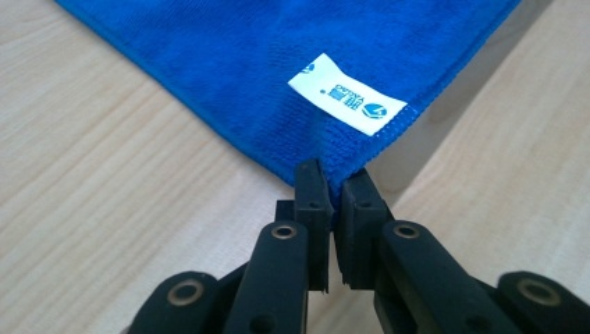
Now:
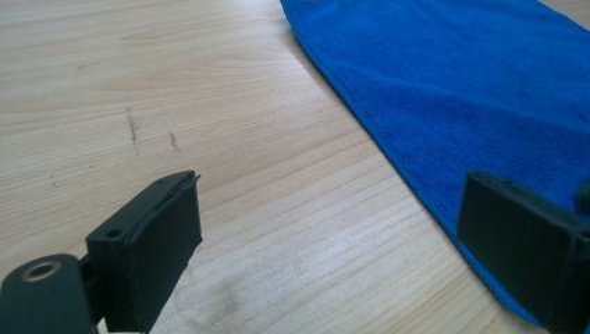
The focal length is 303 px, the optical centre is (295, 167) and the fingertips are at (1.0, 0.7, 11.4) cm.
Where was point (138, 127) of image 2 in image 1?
out of view
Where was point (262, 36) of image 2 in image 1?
[11, 5]
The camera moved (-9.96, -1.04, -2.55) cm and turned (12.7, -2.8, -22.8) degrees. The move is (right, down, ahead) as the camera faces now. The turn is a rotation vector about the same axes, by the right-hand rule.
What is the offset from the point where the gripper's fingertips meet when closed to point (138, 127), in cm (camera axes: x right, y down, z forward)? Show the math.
Same point in image 1: out of view, so can't triangulate
Estimated depth ≈ 18.5 cm
Right of the camera = (x - centre x) × depth / focal length = (138 - 295) × 18.5 / 303 = -9.6 cm
Down from the camera = (y - centre y) × depth / focal length = (127 - 167) × 18.5 / 303 = -2.4 cm
Offset = (right, down, depth) - fingertips = (-9.6, -2.4, 18.5) - (1.0, 0.7, 11.4) = (-10.6, -3.1, 7.1) cm
Between the fingers? no
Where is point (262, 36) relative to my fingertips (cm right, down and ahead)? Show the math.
Same point in image 1: (11, 5)
Lens distortion: small
Without the rotation = (11, 5) rotated by (-12.7, 2.8, 22.8) degrees = (126, 8)
Parallax in x = 126 - 262 = -136 px
Pixels from centre = 126 - 295 = -169 px
Depth = (focal length × move right - pixels from centre × move ahead) / parallax = (303 × (-9.96) - (-169) × (-2.55)) / (-136) = (-3017.88 - 430.95) / (-136) = -3448.83 / (-136) = 25.4 cm
Right of the camera = (x - centre x) × depth / focal length = (262 - 295) × 25.4 / 303 = -2.8 cm
Down from the camera = (y - centre y) × depth / focal length = (36 - 167) × 25.4 / 303 = -11.0 cm
Offset = (right, down, depth) - fingertips = (-2.8, -11.0, 25.4) - (1.0, 0.7, 11.4) = (-3.8, -11.7, 14.0) cm
Between the fingers? no
